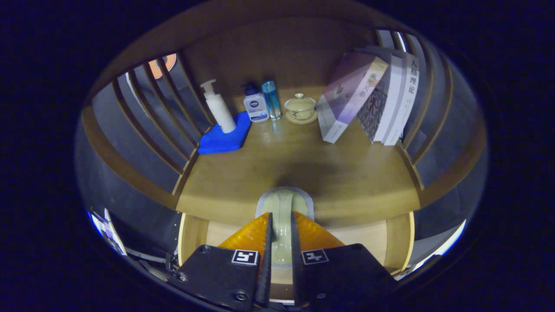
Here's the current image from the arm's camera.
Prompt: Can you measure the wooden countertop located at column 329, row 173 to the lidded tea cup located at column 300, row 108? Answer in meters.
Response: 0.181 m.

Prompt: Can you measure the blue cloth located at column 225, row 136 to the small white bottle located at column 255, row 104? Answer in meters.
Response: 0.124 m.

Prompt: Can you measure the white pump bottle located at column 218, row 108 to the open drawer located at column 362, row 238? Answer in meters.
Response: 0.506 m.

Prompt: How far does the white pump bottle located at column 218, row 108 lie from the point of view of this shot? Answer in meters.
Response: 0.308 m.

Prompt: How wide does the lidded tea cup measure? Answer in meters.
Response: 0.071 m.

Prompt: Which object has the greater depth, the lidded tea cup or the wooden countertop?
Response: The lidded tea cup.

Prompt: Which object lies further away from the lens, the open drawer or the blue cloth?
Response: The blue cloth.

